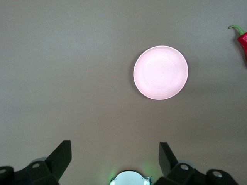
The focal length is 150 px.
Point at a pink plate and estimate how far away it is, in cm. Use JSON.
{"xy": [161, 73], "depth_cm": 56.6}
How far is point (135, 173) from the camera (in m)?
0.70
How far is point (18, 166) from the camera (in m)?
0.74
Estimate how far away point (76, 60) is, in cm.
57.8
